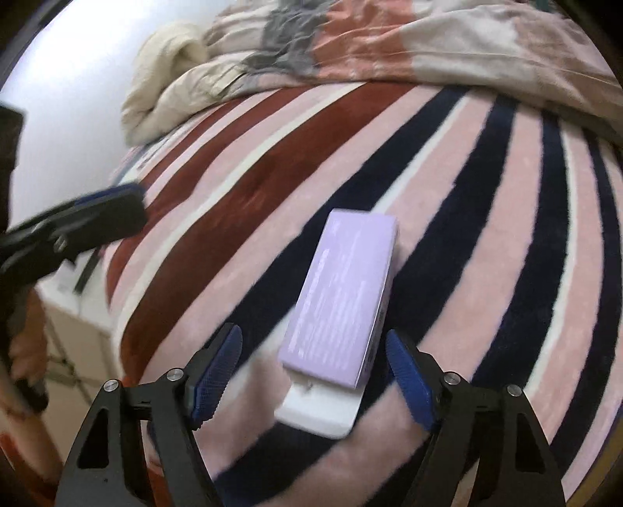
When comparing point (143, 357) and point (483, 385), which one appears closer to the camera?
point (483, 385)

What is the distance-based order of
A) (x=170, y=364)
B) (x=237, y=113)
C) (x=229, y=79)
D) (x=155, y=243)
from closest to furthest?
(x=170, y=364)
(x=155, y=243)
(x=237, y=113)
(x=229, y=79)

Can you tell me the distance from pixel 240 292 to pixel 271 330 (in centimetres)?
3.5

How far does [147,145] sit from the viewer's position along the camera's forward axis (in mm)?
500

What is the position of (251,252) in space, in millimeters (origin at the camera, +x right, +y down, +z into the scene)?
(-41, -9, 163)

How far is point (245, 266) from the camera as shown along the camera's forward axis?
0.520 ft

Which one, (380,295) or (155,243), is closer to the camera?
(380,295)

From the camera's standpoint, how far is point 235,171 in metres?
0.22

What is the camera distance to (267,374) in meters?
0.12

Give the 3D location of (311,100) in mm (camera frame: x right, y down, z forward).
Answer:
(1, -218, 263)

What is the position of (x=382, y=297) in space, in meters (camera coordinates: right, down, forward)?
(0.031, 0.013, 0.100)

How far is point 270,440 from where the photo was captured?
0.10m

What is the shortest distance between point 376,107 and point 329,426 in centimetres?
28.0

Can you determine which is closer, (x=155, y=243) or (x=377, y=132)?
(x=377, y=132)

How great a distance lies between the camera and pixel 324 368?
9.1cm

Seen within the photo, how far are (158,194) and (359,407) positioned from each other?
1.114 feet

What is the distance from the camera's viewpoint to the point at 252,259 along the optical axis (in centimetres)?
16.0

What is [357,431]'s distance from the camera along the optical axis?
0.306 ft

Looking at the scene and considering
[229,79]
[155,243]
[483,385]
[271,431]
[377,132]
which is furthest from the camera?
[229,79]

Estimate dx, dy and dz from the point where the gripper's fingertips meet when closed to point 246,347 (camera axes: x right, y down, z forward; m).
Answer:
(-0.039, 0.011, 0.002)

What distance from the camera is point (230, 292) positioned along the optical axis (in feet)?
0.50

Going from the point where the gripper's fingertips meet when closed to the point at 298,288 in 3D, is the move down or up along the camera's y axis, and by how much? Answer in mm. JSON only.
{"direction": "up", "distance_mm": 24}

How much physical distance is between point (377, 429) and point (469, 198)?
14.7 centimetres

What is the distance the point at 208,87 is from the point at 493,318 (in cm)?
57.5

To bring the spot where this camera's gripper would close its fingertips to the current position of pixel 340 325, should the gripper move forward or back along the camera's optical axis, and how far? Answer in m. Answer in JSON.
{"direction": "back", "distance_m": 0.032}

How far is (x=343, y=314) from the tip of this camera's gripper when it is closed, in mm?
37

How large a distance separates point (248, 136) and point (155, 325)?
23.3cm
